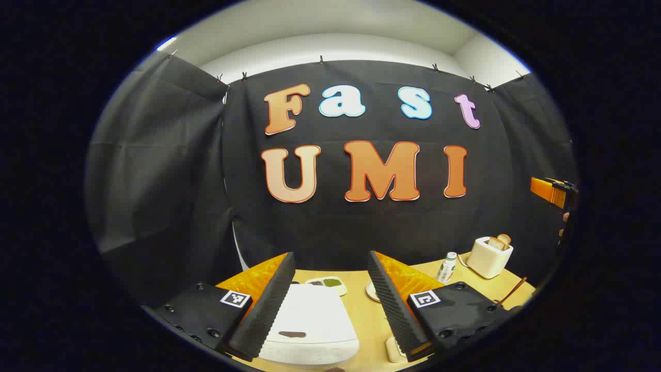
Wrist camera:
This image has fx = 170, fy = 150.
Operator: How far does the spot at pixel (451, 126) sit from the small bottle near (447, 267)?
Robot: ~737 millimeters
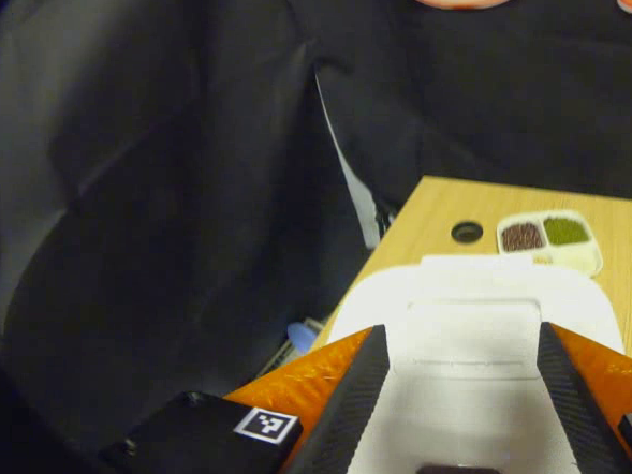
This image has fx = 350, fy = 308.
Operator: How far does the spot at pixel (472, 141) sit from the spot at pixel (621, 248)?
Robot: ~401 millimeters
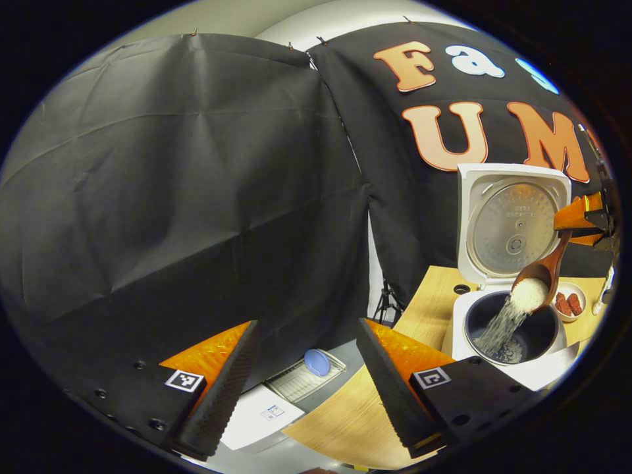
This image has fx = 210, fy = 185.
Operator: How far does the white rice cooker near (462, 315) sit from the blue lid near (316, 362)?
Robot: ~1016 millimeters
